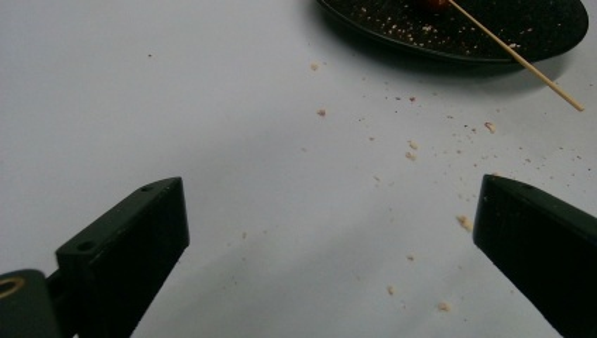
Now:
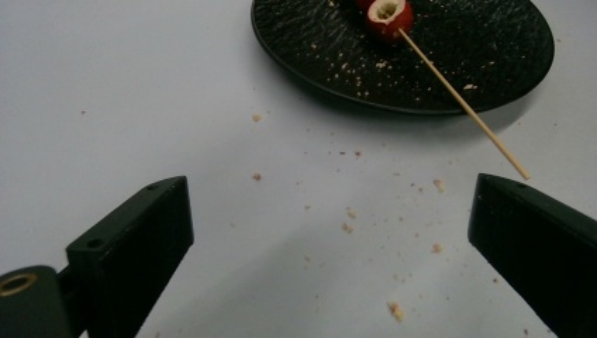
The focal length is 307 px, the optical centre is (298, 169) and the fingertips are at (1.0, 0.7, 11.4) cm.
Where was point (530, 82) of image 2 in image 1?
[570, 42]
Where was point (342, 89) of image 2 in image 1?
[399, 40]
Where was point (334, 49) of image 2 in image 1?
[382, 14]
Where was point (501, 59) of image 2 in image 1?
[538, 27]
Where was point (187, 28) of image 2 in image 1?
out of view
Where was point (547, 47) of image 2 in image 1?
[581, 17]
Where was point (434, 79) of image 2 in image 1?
[480, 38]
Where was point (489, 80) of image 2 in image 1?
[529, 42]
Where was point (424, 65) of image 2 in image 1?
[466, 30]
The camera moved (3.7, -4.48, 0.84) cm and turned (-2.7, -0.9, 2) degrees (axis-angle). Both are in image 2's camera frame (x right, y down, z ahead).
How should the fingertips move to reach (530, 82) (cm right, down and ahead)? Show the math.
In image 1: (570, 42)
Lens distortion: small
Without the rotation = (570, 42) rotated by (2.7, 0.9, -2) degrees = (580, 13)
Parallax in y = 13 − 82 = -69 px
Pixels from centre = 13 − 169 = -156 px
Depth = (focal length × move down − pixels from centre × move ahead) / parallax = (307 × (-4.48) − (-156) × 0.84) / (-69) = (-1375.36 − (-131.04)) / (-69) = -1244.32 / (-69) = 18.0 cm
Right of the camera = (x − centre x) × depth / focal length = (530 − 298) × 18.0 / 307 = 13.6 cm
Down from the camera = (y − centre y) × depth / focal length = (82 − 169) × 18.0 / 307 = -5.1 cm
Offset = (right, down, depth) − fingertips = (13.6, -5.1, 18.0) − (1.0, 0.7, 11.4) = (12.6, -5.8, 6.6) cm
Between the fingers? no
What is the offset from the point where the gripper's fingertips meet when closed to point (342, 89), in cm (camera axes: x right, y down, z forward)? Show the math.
In image 1: (399, 40)
Lens distortion: small
Without the rotation = (399, 40) rotated by (2.7, 0.9, -2) degrees = (402, 18)
Parallax in y = 18 − 89 = -71 px
Pixels from centre = 18 − 169 = -151 px
Depth = (focal length × move down − pixels from centre × move ahead) / parallax = (307 × (-4.48) − (-151) × 0.84) / (-71) = (-1375.36 − (-126.84)) / (-71) = -1248.52 / (-71) = 17.6 cm
Right of the camera = (x − centre x) × depth / focal length = (342 − 298) × 17.6 / 307 = 2.5 cm
Down from the camera = (y − centre y) × depth / focal length = (89 − 169) × 17.6 / 307 = -4.6 cm
Offset = (right, down, depth) − fingertips = (2.5, -4.6, 17.6) − (1.0, 0.7, 11.4) = (1.5, -5.3, 6.2) cm
Between the fingers? no
